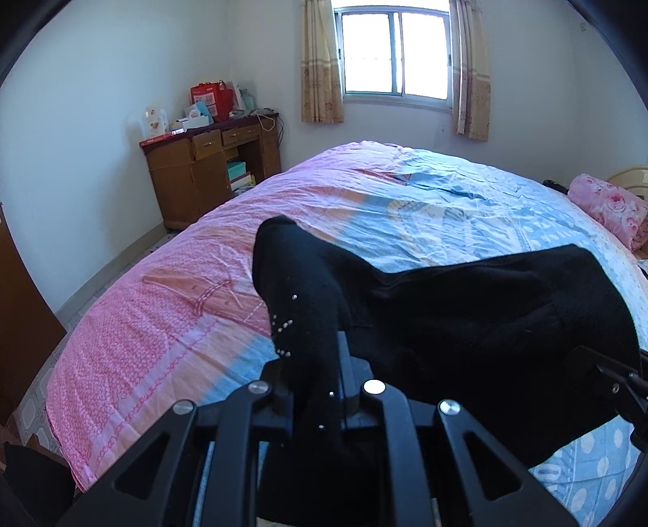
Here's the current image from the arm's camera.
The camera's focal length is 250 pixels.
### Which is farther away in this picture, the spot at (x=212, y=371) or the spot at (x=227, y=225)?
the spot at (x=227, y=225)

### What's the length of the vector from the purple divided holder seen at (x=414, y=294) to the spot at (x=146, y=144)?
There isn't a purple divided holder in this view.

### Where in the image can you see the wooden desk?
(x=206, y=170)

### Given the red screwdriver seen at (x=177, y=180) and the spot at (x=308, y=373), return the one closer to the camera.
This image doesn't seem to have a red screwdriver in it.

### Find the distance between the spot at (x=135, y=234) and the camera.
roughly 1.54m

